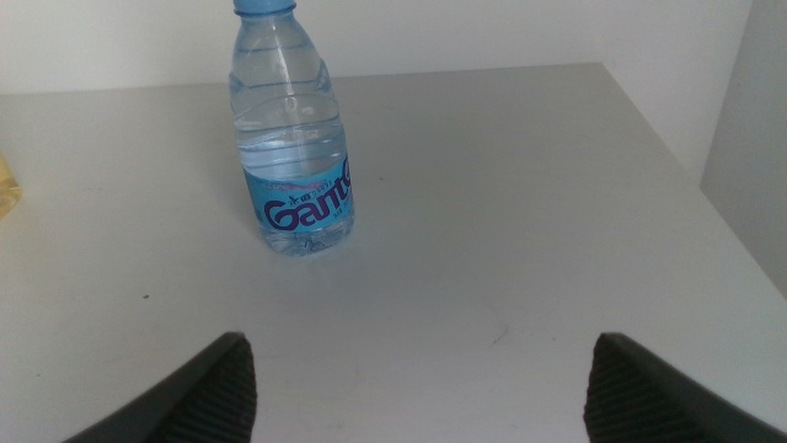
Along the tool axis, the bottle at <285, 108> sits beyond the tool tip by 8.5 in.
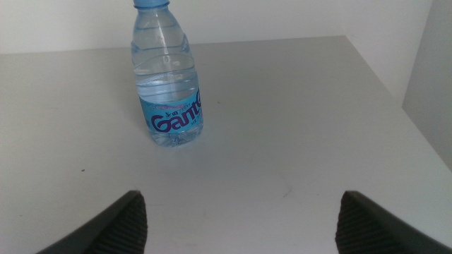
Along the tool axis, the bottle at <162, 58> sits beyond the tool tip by 8.5 in.
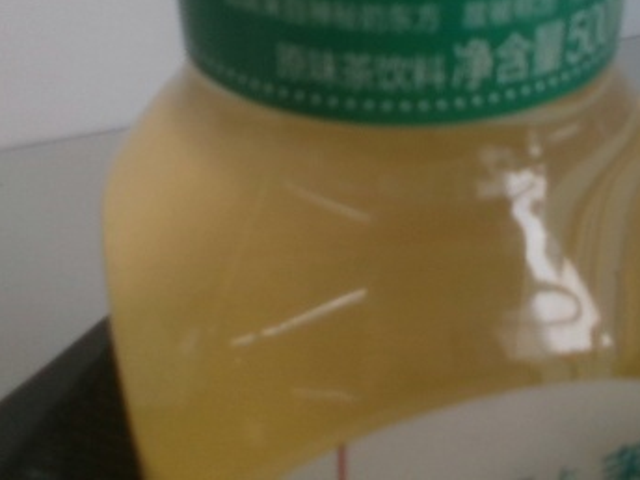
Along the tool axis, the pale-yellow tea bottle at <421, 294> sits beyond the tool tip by 5.6 in.
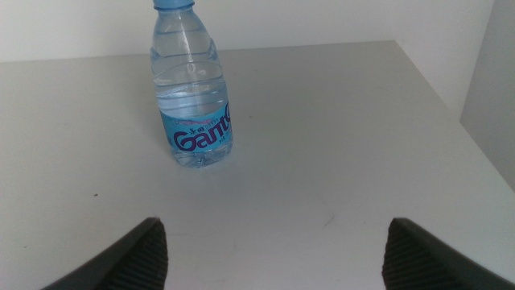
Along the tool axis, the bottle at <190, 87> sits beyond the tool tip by 8.3 in.
